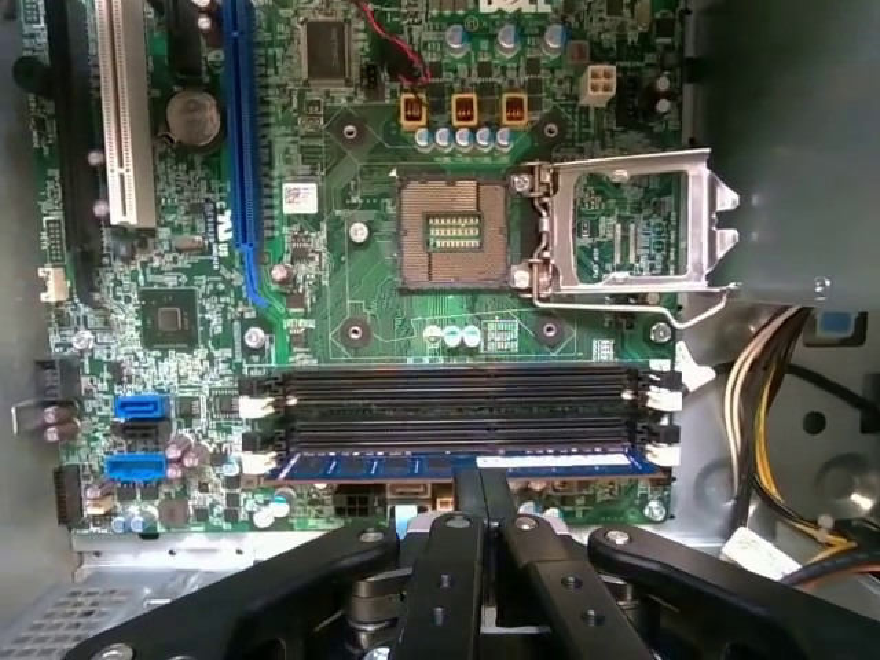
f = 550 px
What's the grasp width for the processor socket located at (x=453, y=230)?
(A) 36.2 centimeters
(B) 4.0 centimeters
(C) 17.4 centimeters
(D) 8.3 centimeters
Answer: B
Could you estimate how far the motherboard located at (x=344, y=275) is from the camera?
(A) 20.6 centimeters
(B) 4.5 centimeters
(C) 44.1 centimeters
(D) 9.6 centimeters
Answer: A
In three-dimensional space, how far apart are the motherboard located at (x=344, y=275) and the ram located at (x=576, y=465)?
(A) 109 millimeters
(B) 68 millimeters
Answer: A
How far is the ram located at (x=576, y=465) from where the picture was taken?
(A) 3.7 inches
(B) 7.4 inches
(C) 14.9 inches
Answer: B
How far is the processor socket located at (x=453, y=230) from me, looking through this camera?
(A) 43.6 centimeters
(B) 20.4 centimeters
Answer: B
